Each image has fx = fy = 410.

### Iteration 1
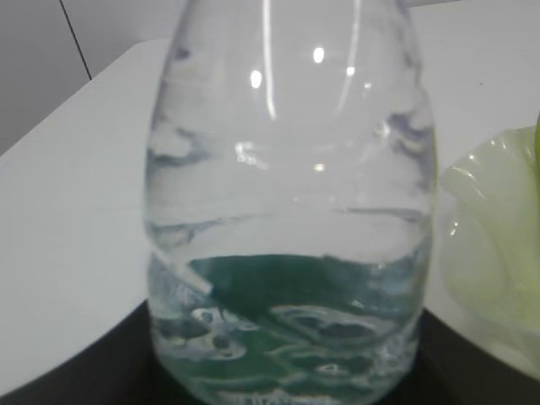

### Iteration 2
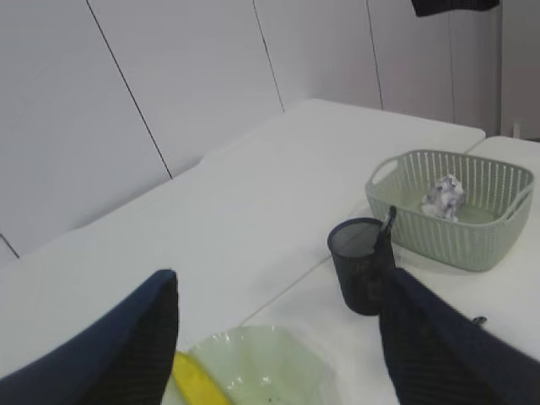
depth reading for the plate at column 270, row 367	52.0 cm
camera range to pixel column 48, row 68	89.2 cm
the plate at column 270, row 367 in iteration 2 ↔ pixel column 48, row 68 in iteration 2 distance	76.8 cm
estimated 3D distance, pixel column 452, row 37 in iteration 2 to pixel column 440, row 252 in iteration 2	135.2 cm
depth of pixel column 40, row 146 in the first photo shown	44.9 cm
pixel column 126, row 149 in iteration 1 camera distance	41.7 cm
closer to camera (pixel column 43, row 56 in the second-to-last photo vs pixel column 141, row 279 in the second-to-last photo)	pixel column 141, row 279 in the second-to-last photo
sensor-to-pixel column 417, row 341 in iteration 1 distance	8.1 cm
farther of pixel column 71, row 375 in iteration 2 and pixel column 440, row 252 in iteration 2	pixel column 440, row 252 in iteration 2
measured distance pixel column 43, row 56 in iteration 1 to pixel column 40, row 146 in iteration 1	51.2 cm
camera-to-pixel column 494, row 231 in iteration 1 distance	20.2 cm
